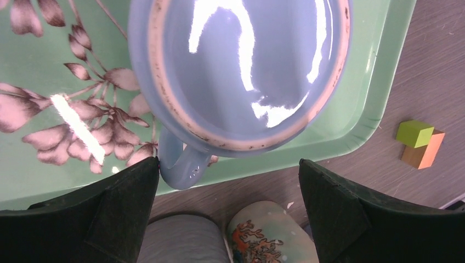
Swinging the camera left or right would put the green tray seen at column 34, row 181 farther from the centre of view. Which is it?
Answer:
right
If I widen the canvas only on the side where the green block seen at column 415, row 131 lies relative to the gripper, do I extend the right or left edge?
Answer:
right
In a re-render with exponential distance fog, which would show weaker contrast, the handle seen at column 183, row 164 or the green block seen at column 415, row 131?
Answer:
the green block
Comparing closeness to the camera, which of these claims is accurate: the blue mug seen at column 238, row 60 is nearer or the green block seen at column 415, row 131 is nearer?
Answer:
the blue mug is nearer
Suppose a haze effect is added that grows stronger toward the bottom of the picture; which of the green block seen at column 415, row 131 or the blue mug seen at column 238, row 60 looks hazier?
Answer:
the green block
